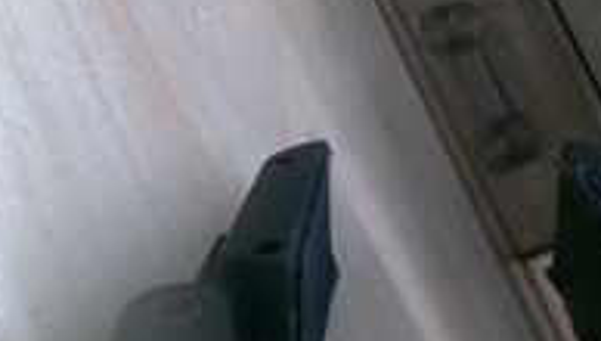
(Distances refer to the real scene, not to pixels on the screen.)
The distance from point <460, 314> to point <23, 144> is 8.1 centimeters.
Measured from the camera, point <153, 333> is 6.5 centimeters away.
Straight-line distance, point <484, 178> to point <97, 249>: 7.9 centimeters.
From the look of it, point <23, 144> is 9.9 centimeters from the camera.
Of point <162, 131> and point <484, 178>, the shallower in depth is point <162, 131>.
Taking depth into account, point <35, 265> and point <153, 333> are 3.6 centimeters apart.
